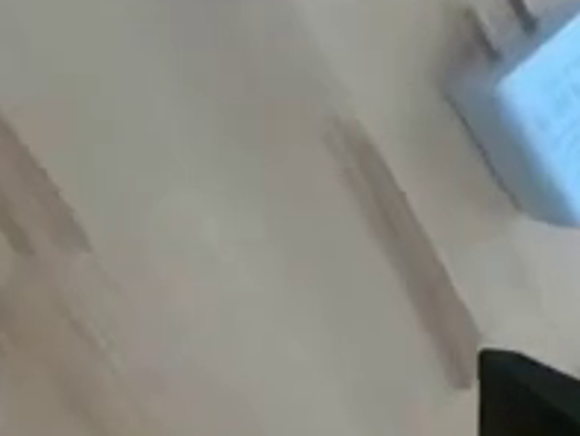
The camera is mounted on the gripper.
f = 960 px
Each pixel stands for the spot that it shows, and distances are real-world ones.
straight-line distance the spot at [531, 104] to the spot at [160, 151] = 9 cm.
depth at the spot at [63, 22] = 22 cm.
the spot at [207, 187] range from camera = 24 cm.
